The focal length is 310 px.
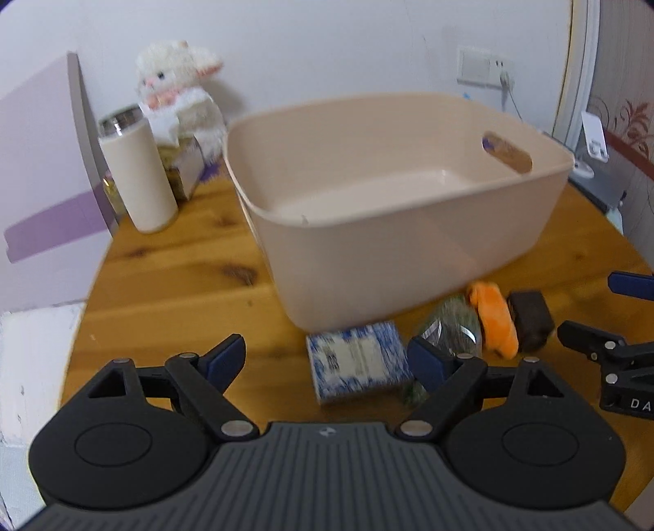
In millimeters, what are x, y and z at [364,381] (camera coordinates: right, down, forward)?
(23, 72, 181)

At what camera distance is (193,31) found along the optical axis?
387 mm

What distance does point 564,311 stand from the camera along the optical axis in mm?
229

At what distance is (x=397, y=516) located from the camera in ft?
0.118

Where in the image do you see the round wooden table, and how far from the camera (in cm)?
[172,286], 27.7 cm

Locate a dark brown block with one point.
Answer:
[531,321]

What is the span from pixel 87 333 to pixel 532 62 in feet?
3.339

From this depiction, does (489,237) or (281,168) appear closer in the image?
(489,237)

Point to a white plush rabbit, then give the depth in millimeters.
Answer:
(176, 90), 377 millimeters

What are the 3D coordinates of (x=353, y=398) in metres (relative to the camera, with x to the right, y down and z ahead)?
(0.017, 0.090, 0.196)

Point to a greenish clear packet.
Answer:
[452,327]

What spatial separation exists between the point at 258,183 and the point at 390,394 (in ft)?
0.793

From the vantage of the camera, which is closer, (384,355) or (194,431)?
(194,431)

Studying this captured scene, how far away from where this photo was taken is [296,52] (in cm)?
46.7

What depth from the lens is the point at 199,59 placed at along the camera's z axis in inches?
14.69

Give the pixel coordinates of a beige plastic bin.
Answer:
(409,262)

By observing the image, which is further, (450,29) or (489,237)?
(450,29)

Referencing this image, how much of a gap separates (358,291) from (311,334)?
6.3 cm

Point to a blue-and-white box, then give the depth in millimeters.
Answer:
[356, 362], 191 millimeters

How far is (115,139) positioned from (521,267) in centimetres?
45.2

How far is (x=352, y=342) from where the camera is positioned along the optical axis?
202 millimetres

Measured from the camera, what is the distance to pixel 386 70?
52.0 cm

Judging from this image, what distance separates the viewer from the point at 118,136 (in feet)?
0.810
